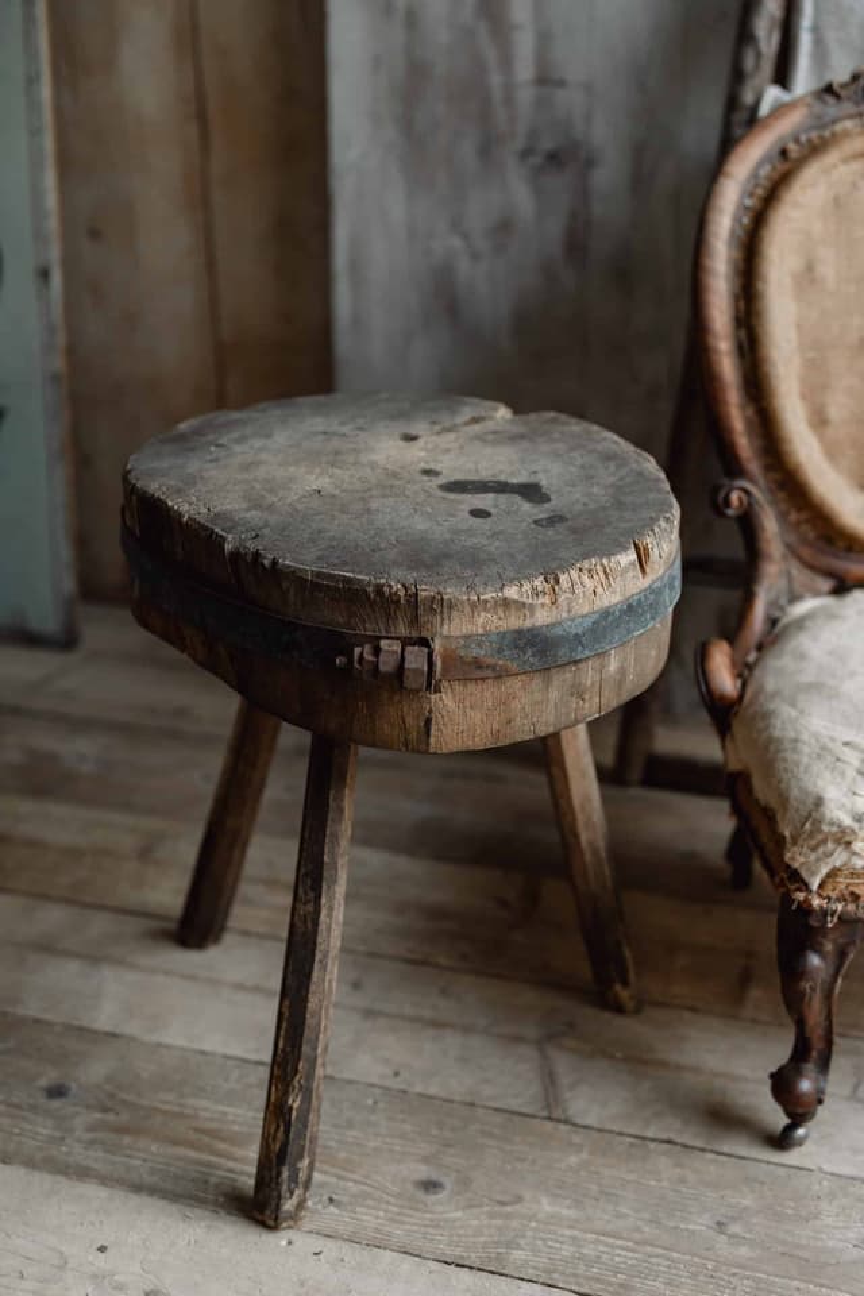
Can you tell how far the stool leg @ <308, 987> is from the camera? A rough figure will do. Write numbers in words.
One hundred sixty-two centimetres.
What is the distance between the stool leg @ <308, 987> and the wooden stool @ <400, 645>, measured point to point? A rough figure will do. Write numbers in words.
Thirty-two centimetres.
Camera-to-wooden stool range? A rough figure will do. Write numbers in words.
One hundred forty-five centimetres.
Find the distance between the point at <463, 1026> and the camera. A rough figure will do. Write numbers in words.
One hundred eighty-seven centimetres.
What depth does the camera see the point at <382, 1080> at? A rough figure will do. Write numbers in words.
One hundred eighty centimetres.
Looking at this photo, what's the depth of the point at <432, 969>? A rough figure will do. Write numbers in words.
One hundred ninety-five centimetres.
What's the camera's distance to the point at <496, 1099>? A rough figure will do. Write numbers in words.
One hundred seventy-eight centimetres.
